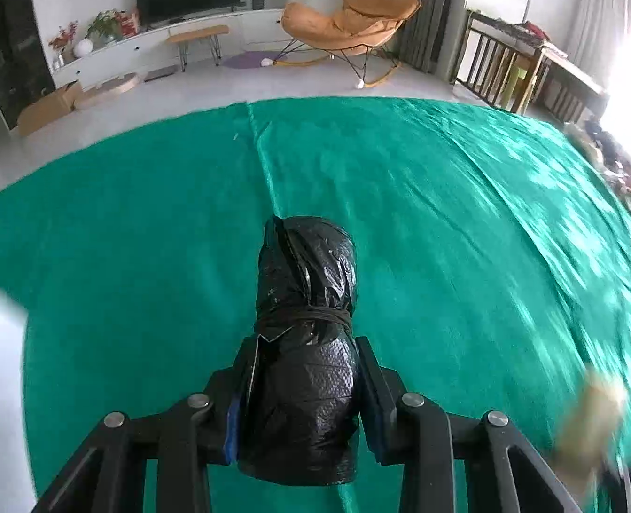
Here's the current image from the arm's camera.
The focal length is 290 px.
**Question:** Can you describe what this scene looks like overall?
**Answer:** A black plastic-wrapped bundle sits between dark gripper arms above a large green sheet. Behind it is a bright living room with a tan lounge chair, a long white cabinet with plants on it, a small wooden bench and a dark wooden railed frame.

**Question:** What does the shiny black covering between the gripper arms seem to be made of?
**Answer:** Thin plastic

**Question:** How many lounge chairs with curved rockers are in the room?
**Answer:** There is one lounge chair with curved rockers.

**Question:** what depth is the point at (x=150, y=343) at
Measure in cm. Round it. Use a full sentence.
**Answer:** The estimated depth of the point at (x=150, y=343) from the camera is 16cm.

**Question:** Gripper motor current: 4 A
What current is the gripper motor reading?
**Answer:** The gripper motor current reads 4 A.

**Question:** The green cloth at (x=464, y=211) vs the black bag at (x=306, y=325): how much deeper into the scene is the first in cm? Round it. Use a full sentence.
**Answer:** The depth of the green cloth at (x=464, y=211) minus the depth of the black bag at (x=306, y=325) comes out to 15cm.

